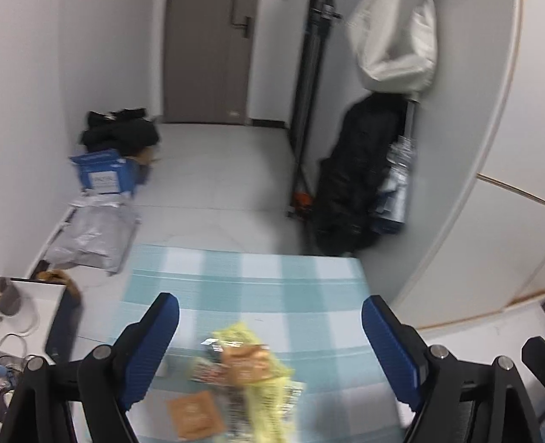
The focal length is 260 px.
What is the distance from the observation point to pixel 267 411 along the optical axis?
25.0cm

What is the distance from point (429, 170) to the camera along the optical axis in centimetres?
47.1

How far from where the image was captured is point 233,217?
1291 millimetres

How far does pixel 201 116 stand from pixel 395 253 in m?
2.31

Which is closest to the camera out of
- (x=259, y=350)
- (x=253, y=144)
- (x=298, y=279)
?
(x=259, y=350)

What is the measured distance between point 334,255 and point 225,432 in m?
0.53

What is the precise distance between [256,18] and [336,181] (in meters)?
2.10

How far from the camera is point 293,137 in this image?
7.063 feet

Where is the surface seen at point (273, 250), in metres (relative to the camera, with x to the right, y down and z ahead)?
(0.004, 0.125, 1.148)

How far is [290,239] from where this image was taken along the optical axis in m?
1.21

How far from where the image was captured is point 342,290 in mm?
462

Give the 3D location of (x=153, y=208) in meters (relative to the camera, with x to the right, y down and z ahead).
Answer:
(-0.619, -0.070, 1.265)

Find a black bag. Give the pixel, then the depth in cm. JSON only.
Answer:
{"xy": [358, 178], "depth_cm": 57.1}

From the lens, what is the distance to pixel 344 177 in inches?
22.79

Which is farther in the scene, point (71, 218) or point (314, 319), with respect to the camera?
point (71, 218)

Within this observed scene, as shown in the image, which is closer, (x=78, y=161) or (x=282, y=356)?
(x=282, y=356)

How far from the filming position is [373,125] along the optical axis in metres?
0.51

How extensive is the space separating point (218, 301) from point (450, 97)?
1.893 feet
